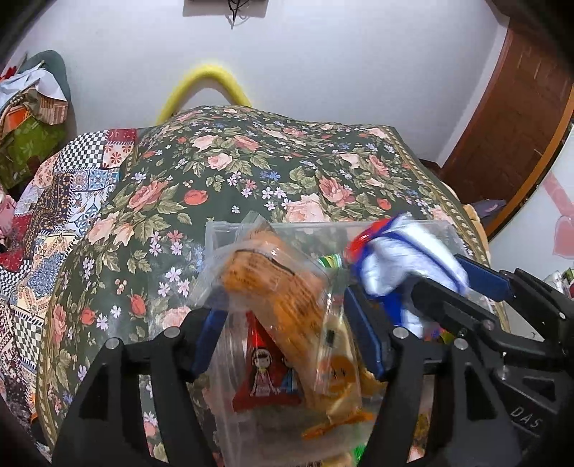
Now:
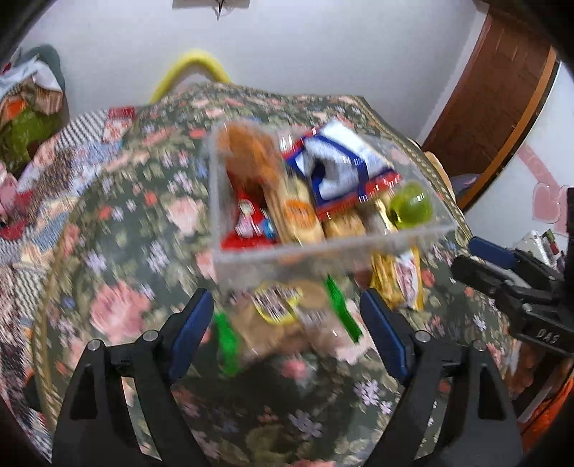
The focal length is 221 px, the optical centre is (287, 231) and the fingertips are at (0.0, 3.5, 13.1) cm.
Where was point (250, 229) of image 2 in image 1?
[267, 390]
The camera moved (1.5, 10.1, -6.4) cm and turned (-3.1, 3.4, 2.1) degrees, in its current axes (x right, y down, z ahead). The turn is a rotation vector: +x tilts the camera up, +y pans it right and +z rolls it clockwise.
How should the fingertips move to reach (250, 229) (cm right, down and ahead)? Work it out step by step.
Same point in image 1: (267, 390)
Lens distortion: too large to triangulate
Depth ~ 18.6 cm
Right of the camera = (x - centre x) * depth / focal length = (250 - 287) * 18.6 / 221 = -3.1 cm
Down from the camera = (y - centre y) * depth / focal length = (229 - 231) * 18.6 / 221 = -0.2 cm
From the fingertips = (right, down, depth) - fingertips = (-3.1, -0.2, 18.6) - (0.0, 3.5, 13.1) = (-3.1, -3.7, 5.5) cm
Would the fingertips close on that exact spot? no
